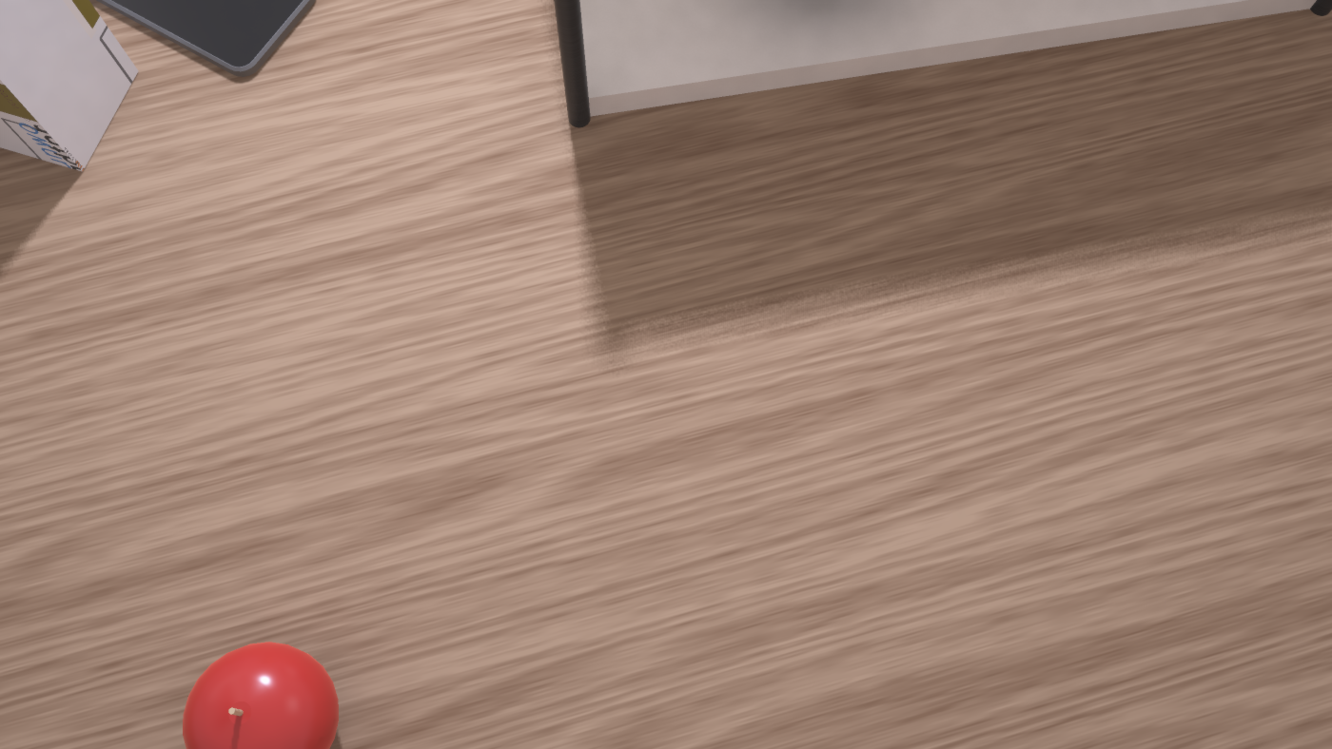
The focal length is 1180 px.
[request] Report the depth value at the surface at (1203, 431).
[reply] 58.9 centimetres.
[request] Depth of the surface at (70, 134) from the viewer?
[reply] 61.3 centimetres.
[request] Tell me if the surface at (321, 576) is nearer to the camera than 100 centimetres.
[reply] Yes.
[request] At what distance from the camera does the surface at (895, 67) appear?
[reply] 65.7 centimetres.
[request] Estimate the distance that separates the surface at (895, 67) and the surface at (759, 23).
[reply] 8.0 centimetres.
